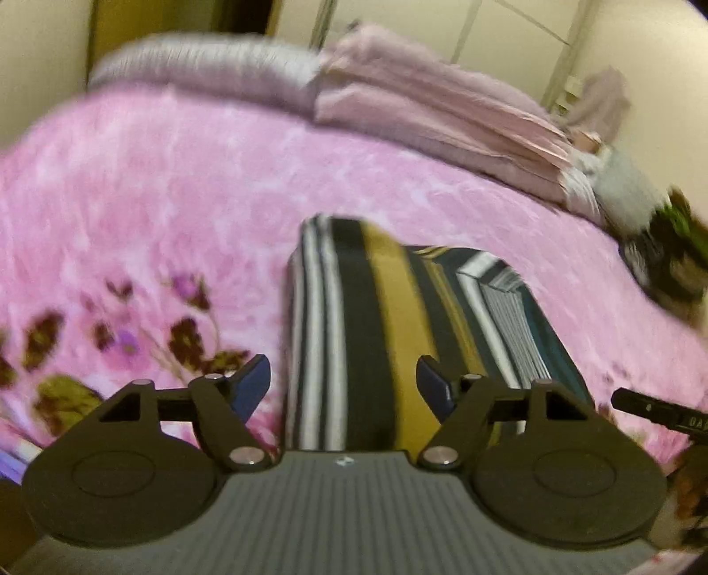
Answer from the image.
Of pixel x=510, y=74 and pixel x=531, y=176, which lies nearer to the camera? pixel x=531, y=176
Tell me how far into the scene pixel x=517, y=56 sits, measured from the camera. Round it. about 170 cm
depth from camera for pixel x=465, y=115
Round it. about 71 cm
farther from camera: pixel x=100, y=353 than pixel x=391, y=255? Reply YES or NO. NO
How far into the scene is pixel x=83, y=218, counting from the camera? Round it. about 29 cm
